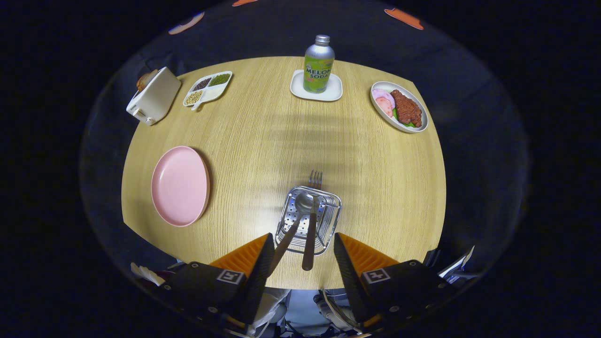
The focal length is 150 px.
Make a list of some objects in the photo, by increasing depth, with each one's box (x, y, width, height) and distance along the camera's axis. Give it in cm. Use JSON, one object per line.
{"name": "pink plate", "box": [151, 146, 58, 81], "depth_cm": 27.7}
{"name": "brown fried meat", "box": [391, 90, 31, 37], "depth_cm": 31.6}
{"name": "white divided dish", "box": [183, 71, 50, 39], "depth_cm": 31.9}
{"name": "white divided dish", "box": [290, 69, 53, 32], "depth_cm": 34.2}
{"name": "white divided dish", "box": [370, 81, 58, 52], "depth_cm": 34.3}

